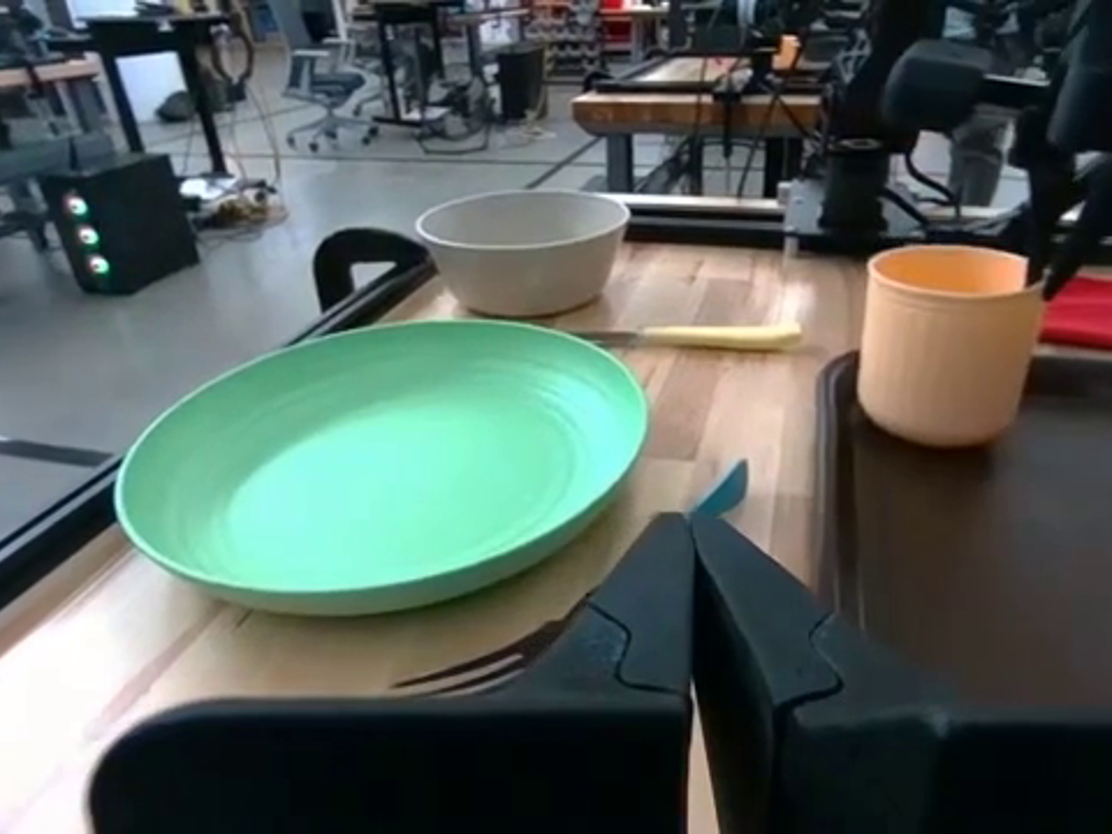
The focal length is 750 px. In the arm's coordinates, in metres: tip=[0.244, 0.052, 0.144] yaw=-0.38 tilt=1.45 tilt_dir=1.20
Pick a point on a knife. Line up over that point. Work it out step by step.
Knife: at (765, 337)
Spot straight below the gripper: below the image
Gap right in the image ≈ 0.078 m
Gap up in the image ≈ 0.404 m
Image right, in the arm's axes = (cos(yaw), sin(yaw)) = (cos(-0.38), sin(-0.38)) = (0.929, -0.371)
Image up, in the arm's axes = (-sin(yaw), cos(yaw)) = (0.371, 0.929)
Move = gap right × image right + gap up × image up = 0.078 × (0.929, -0.371) + 0.404 × (0.371, 0.929) = (0.222, 0.346) m
Target = tip + move = (0.244, 0.052) + (0.222, 0.346) = (0.466, 0.398) m
Distance to move = √(0.222² + 0.346²) = 0.411 m
Lined up already (within 0.02 m)? 0.411 ≥ 0.02, so no
